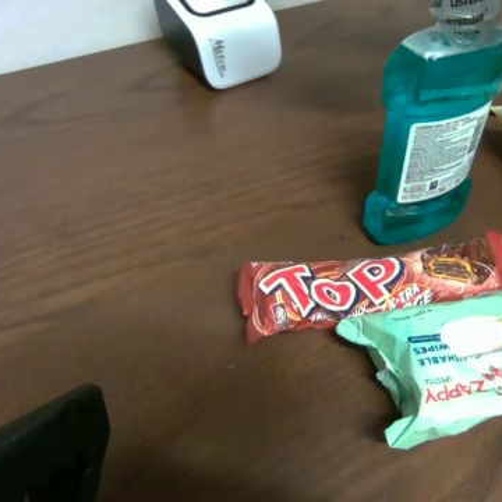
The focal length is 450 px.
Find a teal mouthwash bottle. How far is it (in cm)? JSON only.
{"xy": [451, 63], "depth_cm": 23.4}
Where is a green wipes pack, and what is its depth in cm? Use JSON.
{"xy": [473, 356], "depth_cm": 21.7}
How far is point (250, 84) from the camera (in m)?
0.454
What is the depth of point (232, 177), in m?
0.356
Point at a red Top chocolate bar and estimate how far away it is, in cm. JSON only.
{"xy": [296, 294], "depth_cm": 25.6}
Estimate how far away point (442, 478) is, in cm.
21.3
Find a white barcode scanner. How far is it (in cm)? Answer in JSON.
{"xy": [222, 32], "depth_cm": 41.2}
